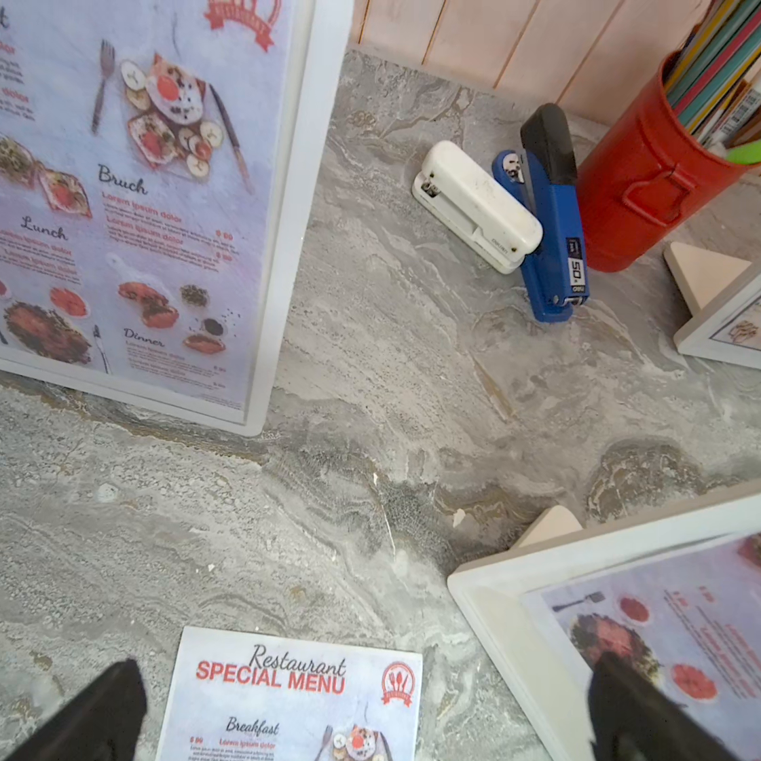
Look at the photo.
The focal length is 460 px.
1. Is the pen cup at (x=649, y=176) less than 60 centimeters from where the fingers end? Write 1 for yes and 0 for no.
1
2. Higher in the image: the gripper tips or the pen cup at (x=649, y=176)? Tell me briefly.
The pen cup at (x=649, y=176) is higher in the image.
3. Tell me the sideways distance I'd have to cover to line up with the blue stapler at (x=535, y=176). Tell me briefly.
13.3 centimeters right.
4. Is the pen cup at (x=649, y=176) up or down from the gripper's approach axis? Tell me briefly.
Go up.
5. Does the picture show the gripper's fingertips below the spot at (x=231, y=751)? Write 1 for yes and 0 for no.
0.
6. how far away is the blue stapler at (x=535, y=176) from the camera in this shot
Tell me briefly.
Roughly 35.3 centimeters.
